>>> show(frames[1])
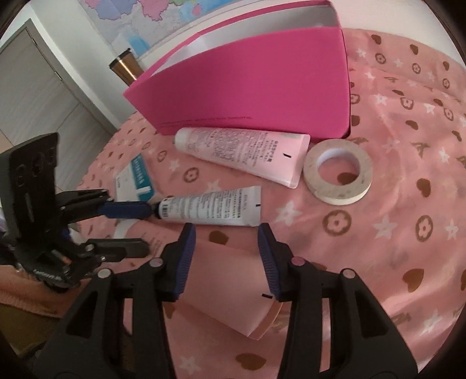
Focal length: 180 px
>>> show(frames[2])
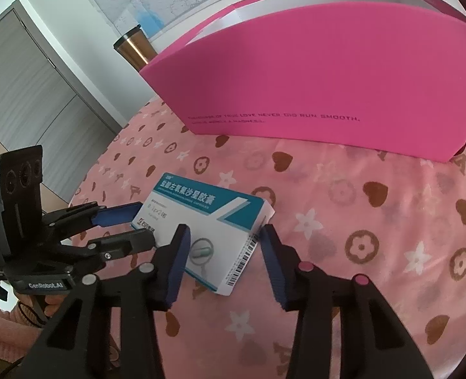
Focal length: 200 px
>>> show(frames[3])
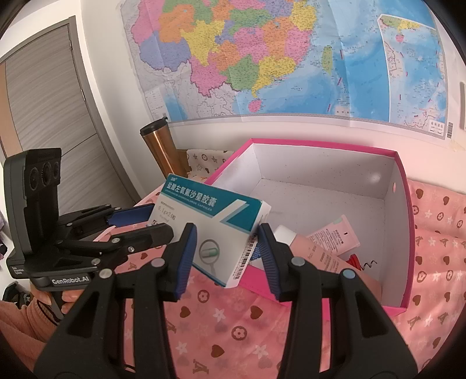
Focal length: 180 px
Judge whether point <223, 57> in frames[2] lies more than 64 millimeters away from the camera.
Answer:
Yes.
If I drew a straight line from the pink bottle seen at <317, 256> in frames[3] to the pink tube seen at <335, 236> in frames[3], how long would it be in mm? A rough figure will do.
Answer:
~59 millimeters
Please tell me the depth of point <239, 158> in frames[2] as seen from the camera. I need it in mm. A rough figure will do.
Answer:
Roughly 179 millimeters from the viewpoint.
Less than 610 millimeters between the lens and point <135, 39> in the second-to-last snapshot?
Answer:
Yes.
